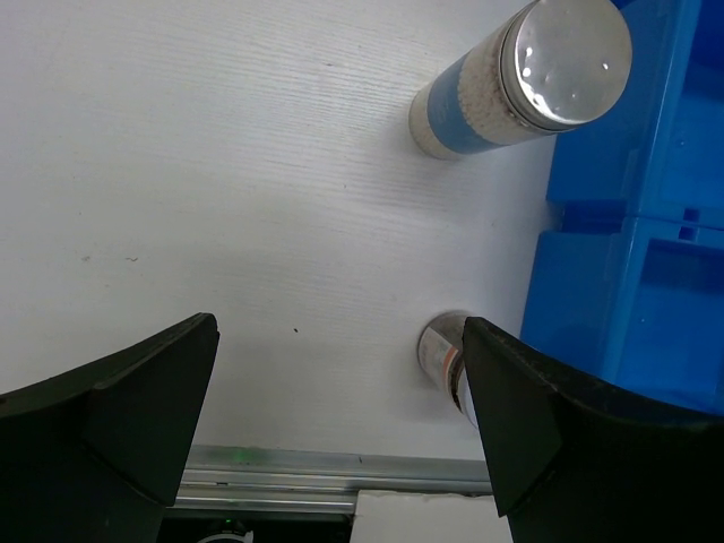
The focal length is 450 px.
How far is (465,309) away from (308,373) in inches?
5.35

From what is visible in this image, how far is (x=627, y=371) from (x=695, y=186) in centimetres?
17.0

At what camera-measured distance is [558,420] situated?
79 mm

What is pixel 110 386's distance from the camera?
88mm

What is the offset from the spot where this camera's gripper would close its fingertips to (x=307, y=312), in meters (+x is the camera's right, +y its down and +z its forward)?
(-0.030, 0.011, 0.189)

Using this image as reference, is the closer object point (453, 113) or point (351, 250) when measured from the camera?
point (453, 113)

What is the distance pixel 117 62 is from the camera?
0.960 ft

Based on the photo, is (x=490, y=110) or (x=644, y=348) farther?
(x=644, y=348)

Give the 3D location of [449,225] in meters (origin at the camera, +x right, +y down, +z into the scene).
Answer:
(0.075, -0.039, 0.347)

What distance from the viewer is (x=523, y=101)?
19.3 cm

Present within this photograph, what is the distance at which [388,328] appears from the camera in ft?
1.15

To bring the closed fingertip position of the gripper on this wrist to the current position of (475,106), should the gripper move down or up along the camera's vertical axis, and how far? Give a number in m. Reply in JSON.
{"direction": "up", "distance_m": 0.104}

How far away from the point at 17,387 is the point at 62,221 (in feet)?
0.41

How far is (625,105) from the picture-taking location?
273 millimetres

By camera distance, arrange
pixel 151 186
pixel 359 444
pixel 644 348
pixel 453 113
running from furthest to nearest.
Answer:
1. pixel 644 348
2. pixel 359 444
3. pixel 151 186
4. pixel 453 113

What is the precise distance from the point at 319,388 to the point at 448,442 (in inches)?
4.83

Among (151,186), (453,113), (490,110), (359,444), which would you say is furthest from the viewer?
(359,444)

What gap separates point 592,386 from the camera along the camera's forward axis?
0.281 ft

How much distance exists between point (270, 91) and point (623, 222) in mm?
244

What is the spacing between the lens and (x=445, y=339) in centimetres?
31.5

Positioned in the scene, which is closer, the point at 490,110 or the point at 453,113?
the point at 490,110

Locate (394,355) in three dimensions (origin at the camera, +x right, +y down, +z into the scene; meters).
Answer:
(0.033, 0.064, 0.356)

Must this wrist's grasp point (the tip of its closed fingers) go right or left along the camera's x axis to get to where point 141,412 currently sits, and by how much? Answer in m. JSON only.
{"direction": "left", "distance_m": 0.043}

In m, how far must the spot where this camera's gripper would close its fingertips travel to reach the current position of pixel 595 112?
0.15

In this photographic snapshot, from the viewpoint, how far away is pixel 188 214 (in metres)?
0.31

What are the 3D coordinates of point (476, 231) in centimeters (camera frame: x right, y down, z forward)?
(9.8, -3.5, 35.2)

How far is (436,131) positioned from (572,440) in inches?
9.73
